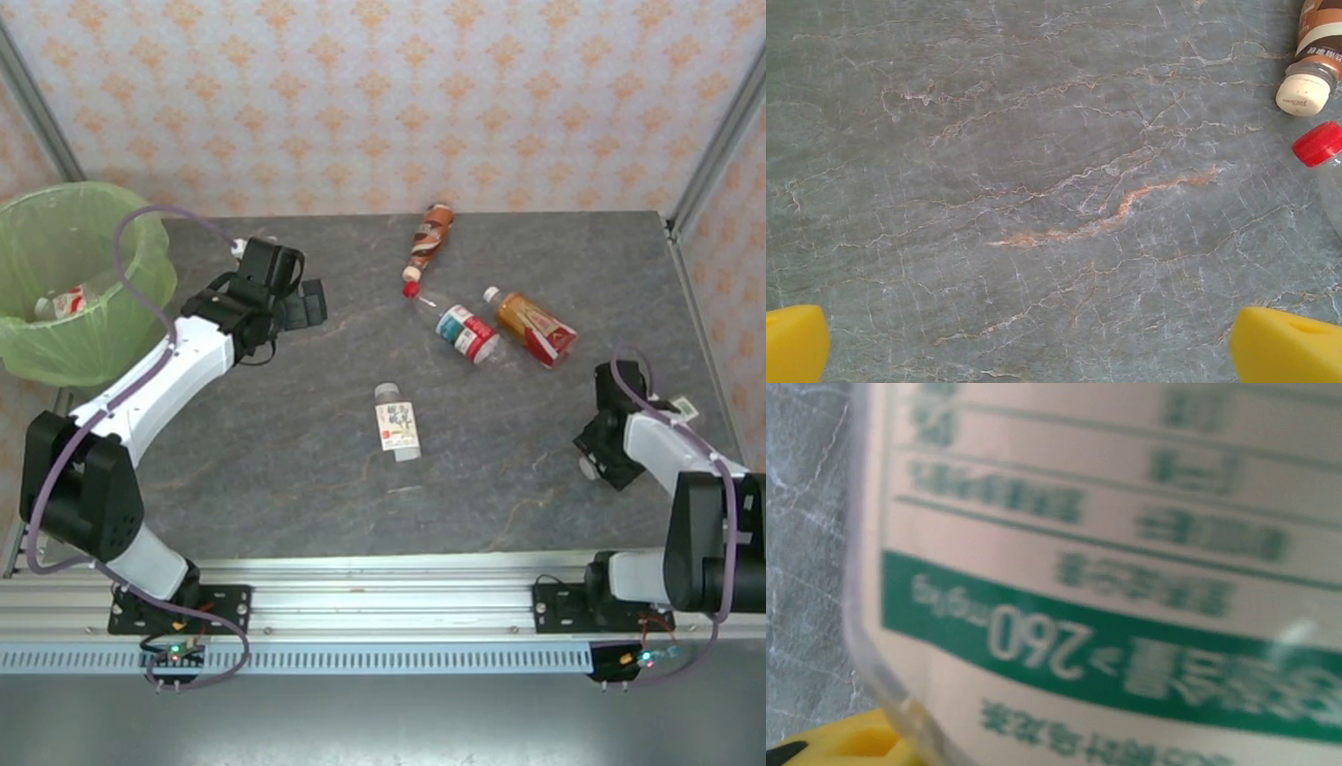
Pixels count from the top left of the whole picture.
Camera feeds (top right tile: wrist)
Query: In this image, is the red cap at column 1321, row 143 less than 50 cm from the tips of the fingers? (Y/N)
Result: Y
